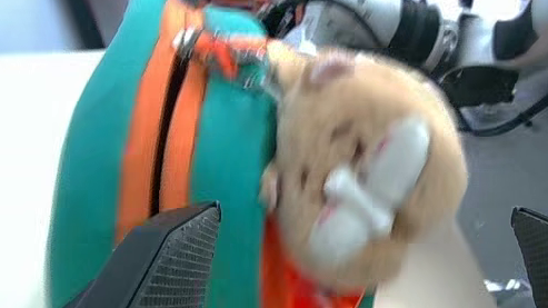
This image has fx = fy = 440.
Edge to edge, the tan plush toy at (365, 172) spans 74 mm.
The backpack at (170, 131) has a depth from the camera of 153 mm.
